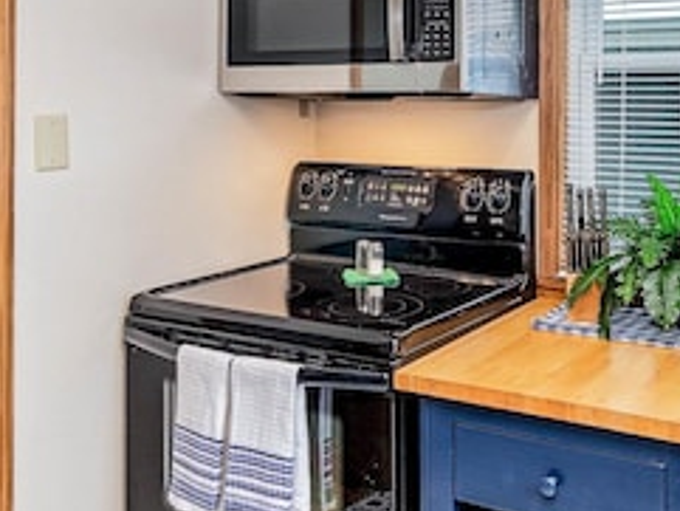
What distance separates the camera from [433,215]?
7.61 ft

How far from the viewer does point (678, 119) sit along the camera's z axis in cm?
201

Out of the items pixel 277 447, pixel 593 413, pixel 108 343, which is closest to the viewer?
pixel 593 413

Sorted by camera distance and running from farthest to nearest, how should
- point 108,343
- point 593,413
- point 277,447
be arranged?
point 108,343 > point 277,447 > point 593,413

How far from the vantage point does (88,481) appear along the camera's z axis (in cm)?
214

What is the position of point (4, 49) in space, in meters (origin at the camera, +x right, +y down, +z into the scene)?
(-0.66, -0.42, 1.82)

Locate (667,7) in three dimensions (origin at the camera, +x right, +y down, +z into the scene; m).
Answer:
(0.79, -0.60, 1.98)

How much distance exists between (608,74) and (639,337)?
0.70 m

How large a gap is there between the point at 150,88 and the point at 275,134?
0.48 meters

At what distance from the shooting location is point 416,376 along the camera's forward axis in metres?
1.64

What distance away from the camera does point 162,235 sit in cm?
223

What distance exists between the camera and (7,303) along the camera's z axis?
191 cm

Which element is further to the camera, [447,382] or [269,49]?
[269,49]

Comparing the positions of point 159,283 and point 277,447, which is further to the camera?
point 159,283

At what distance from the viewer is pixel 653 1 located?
78.4 inches

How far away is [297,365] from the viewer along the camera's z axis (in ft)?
5.84

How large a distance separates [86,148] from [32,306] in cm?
35

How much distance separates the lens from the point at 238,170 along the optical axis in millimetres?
2432

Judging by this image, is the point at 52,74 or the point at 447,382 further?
the point at 52,74

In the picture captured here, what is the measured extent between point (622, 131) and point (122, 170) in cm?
121

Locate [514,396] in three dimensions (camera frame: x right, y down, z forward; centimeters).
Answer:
(30, 24, 150)

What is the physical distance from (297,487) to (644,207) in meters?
1.00

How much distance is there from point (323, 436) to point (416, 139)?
950mm
